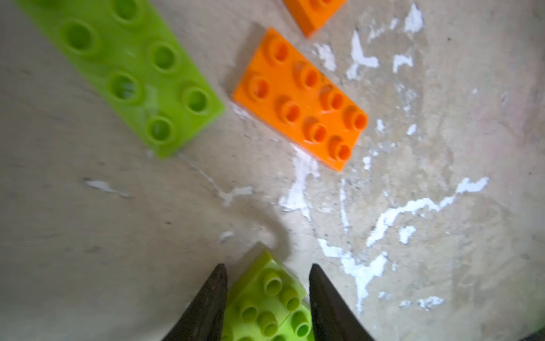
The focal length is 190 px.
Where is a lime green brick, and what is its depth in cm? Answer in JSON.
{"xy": [114, 37], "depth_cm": 6.0}
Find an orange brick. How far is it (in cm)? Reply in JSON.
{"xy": [282, 90], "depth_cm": 8.2}
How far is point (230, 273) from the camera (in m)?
0.098
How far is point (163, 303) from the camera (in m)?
0.089
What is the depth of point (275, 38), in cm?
7.6
